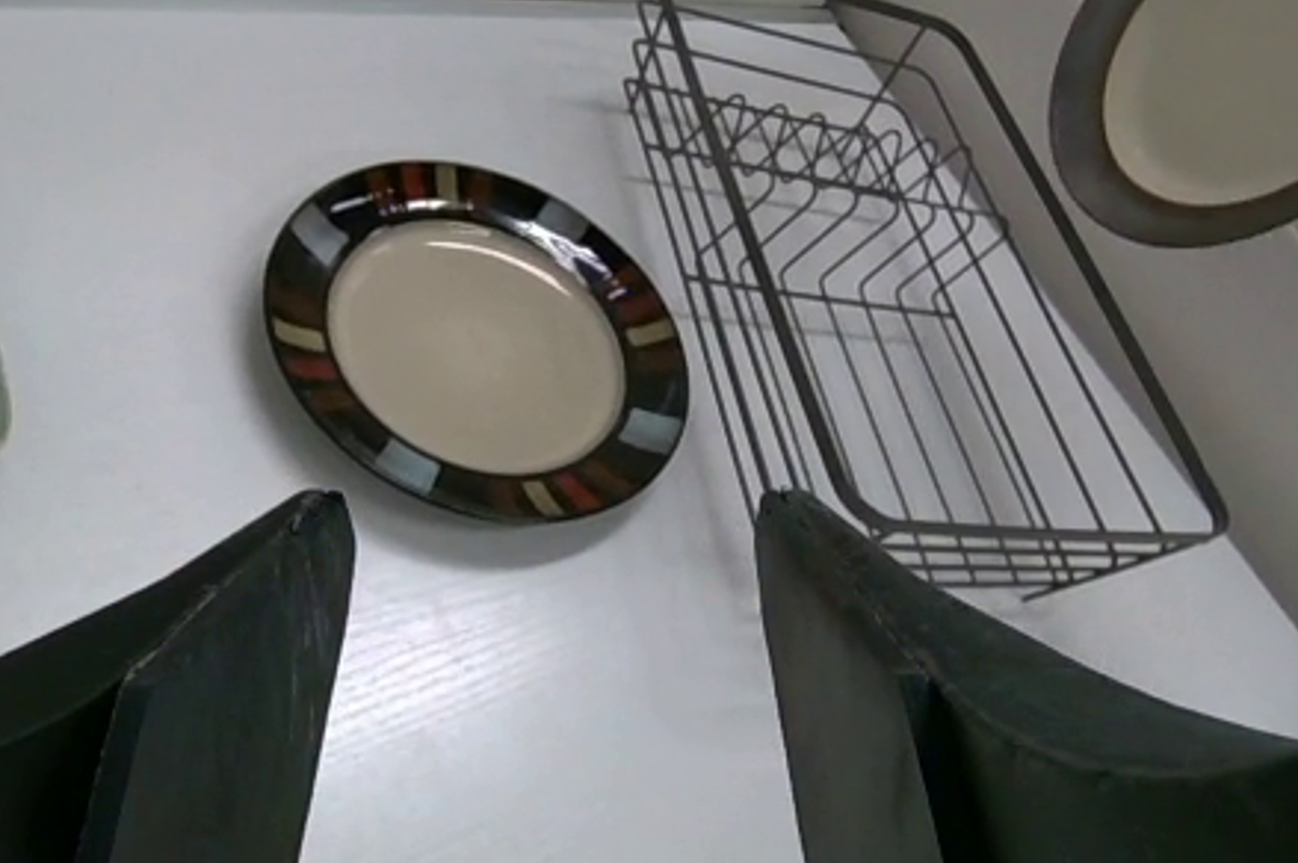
Toward the plate at pixel x=471, y=335: must the rack at pixel x=897, y=373 shift left or right in the frame?
A: right
B: left
-> B
Quick one: the plate at pixel x=471, y=335 wider than 10 cm?
A: No
B: Yes
-> B
